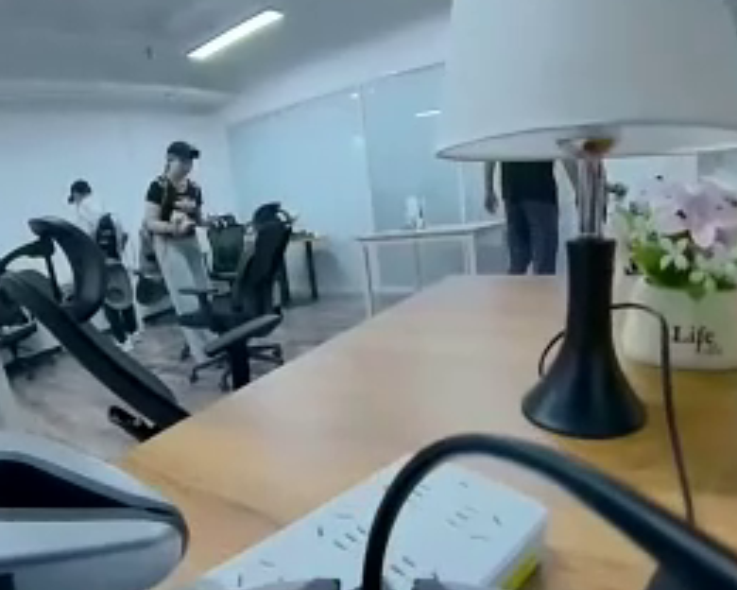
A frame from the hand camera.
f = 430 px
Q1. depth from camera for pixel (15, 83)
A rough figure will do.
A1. 3.5 m.

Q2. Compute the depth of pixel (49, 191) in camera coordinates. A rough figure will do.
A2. 3.9 m.

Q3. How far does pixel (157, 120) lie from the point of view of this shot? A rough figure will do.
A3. 4.9 m.

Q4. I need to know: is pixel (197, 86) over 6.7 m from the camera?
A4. No.

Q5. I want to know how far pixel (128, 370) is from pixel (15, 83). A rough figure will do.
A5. 4.9 m.

